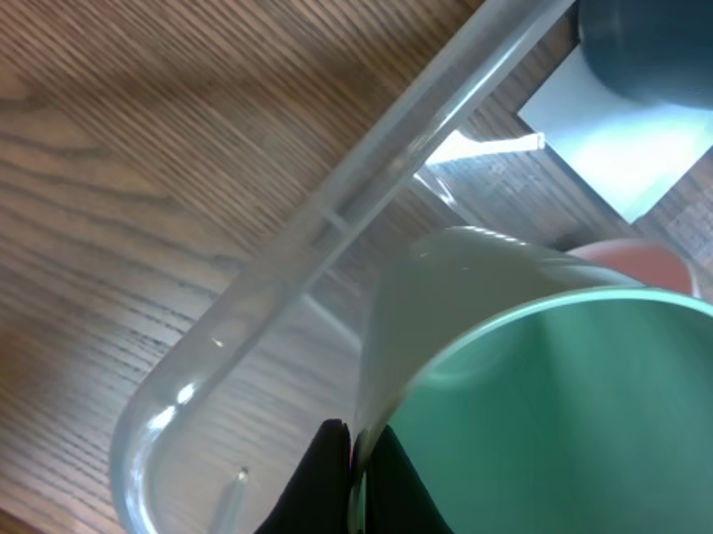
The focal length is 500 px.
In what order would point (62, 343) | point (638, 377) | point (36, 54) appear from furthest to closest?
point (62, 343) > point (36, 54) > point (638, 377)

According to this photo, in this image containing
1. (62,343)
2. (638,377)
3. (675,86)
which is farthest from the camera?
(62,343)

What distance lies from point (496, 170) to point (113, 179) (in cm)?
15.9

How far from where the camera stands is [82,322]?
0.223m

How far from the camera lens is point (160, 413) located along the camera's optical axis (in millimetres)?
234

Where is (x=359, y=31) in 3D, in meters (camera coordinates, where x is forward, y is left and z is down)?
(0.193, -0.001, -0.091)

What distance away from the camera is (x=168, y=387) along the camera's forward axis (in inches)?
9.10

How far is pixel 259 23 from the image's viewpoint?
192 mm

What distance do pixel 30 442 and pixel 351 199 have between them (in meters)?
0.194

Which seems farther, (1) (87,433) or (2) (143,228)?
(1) (87,433)

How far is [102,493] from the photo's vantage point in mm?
248

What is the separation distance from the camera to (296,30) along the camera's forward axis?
0.193m

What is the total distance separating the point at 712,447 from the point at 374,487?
0.270ft

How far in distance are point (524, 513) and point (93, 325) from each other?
0.625 feet

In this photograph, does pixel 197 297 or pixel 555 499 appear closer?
pixel 555 499

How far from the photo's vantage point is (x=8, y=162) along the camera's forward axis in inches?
8.04

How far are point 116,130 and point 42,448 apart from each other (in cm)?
15.8

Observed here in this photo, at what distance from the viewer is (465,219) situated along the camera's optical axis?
0.213m

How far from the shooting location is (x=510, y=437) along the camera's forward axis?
153 millimetres

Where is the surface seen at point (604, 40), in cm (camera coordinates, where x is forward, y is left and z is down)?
(18.2, -9.1, -8.3)

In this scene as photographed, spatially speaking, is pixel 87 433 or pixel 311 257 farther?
pixel 87 433

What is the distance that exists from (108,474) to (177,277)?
110 mm

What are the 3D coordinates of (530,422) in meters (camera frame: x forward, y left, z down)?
(0.152, -0.053, 0.048)
